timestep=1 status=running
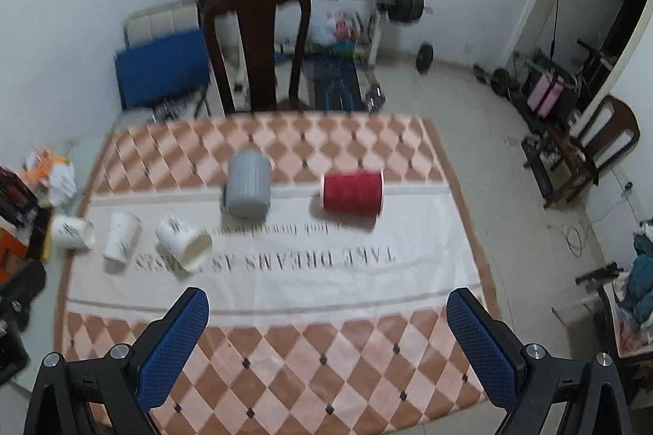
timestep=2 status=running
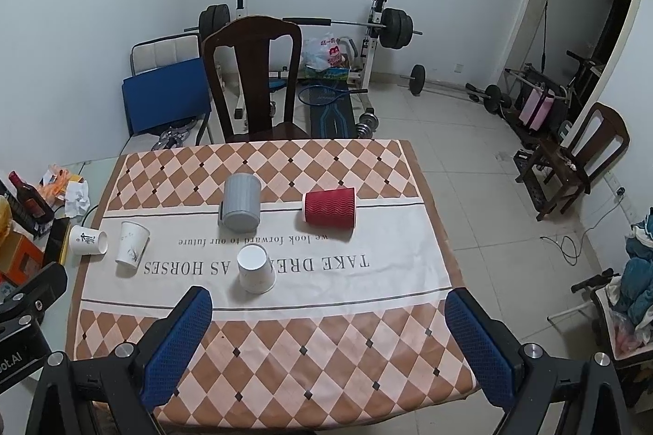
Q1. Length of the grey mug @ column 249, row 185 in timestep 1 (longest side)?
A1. Around 0.129 m

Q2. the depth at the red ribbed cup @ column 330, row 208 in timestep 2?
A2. Around 0.555 m

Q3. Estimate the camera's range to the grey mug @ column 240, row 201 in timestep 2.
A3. Around 0.530 m

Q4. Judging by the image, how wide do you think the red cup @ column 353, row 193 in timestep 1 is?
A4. Around 0.105 m

